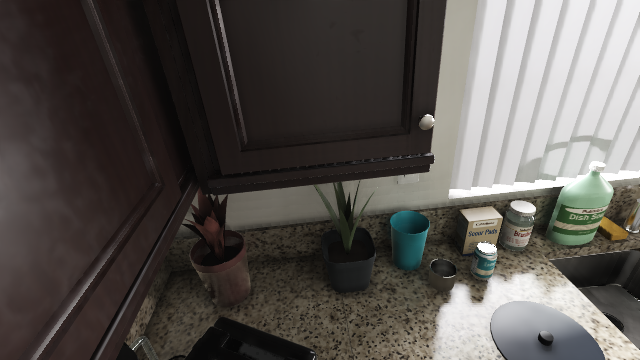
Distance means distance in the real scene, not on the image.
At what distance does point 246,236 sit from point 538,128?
42.89 inches

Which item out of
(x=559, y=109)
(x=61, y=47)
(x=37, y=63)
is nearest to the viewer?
(x=37, y=63)

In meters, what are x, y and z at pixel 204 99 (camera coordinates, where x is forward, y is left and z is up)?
(0.583, 0.215, 0.150)

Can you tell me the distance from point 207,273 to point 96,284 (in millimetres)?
608

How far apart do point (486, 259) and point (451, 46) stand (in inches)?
25.76

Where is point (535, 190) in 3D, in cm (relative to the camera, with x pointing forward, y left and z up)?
(117.2, -80.5, -3.9)

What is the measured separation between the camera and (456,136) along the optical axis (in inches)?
40.69

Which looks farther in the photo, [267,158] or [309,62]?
[267,158]

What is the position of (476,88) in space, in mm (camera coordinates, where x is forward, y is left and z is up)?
(993, -496, 290)

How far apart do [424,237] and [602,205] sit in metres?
0.620

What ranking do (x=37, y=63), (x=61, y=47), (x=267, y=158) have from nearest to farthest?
(x=37, y=63)
(x=61, y=47)
(x=267, y=158)

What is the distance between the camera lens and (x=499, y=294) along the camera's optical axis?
3.246 feet

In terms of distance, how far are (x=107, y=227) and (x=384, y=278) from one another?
890 millimetres

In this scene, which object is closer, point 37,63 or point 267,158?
point 37,63

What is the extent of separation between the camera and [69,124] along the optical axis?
1.133 feet

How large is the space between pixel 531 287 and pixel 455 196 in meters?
0.369

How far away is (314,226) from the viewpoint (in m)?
1.138

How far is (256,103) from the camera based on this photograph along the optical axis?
23.81 inches

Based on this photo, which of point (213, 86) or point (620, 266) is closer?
point (213, 86)

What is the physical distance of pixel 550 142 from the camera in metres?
1.118

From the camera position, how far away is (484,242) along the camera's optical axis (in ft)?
3.364

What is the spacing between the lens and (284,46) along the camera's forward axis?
1.836 ft

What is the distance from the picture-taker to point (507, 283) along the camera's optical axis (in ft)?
3.357
